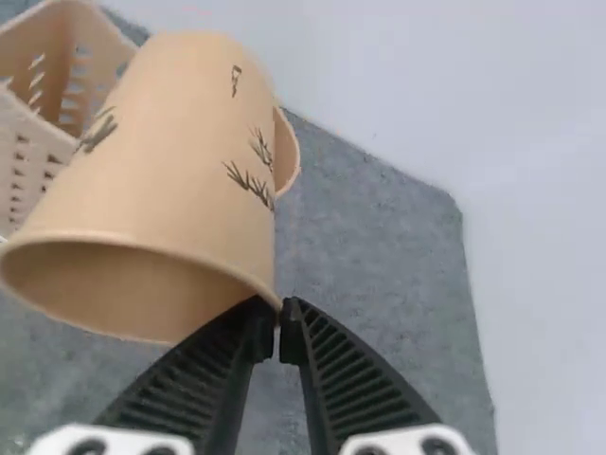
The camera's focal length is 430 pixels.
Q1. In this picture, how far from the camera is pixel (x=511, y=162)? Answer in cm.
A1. 60.8

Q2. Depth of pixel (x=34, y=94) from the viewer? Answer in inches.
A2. 9.4

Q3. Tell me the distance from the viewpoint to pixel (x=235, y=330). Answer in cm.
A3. 11.1

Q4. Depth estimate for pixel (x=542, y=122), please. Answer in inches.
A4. 21.5

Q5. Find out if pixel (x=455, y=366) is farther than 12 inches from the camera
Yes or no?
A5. yes

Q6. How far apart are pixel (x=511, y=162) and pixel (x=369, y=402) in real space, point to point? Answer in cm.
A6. 60.1

